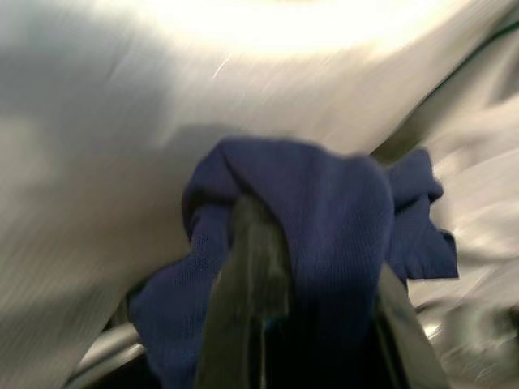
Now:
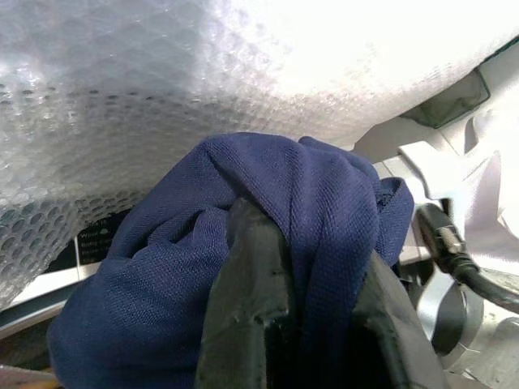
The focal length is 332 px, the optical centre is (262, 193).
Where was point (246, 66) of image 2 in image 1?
hidden
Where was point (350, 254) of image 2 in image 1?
on the gripper
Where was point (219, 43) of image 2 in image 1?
hidden
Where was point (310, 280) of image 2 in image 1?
on the gripper
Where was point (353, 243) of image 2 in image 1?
on the gripper
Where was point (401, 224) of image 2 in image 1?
on the gripper
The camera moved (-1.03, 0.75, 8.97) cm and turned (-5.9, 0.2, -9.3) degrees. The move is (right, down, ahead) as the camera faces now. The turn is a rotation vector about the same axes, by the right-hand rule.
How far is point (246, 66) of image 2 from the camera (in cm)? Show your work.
Same point in image 1: hidden, so can't triangulate
Depth ≈ 14.3 cm
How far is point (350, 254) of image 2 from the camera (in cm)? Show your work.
Same point in image 1: it moves with the camera, so can't triangulate
Depth ≈ 6.3 cm
